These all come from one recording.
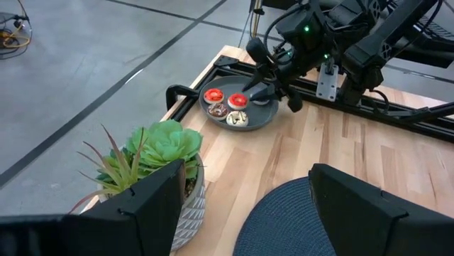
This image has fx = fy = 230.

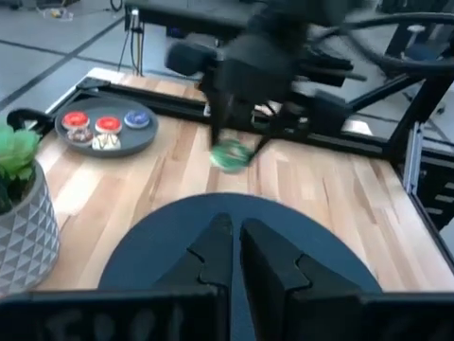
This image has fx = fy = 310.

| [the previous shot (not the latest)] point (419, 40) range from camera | 74.1 cm |
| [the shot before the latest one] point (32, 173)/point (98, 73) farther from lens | Point (98, 73) |
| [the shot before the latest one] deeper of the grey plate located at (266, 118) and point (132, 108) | Point (132, 108) |
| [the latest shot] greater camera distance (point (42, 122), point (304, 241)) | Point (42, 122) |
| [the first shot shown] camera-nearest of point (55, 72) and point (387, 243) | Point (387, 243) |
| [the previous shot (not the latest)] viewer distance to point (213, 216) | 38.6 cm |
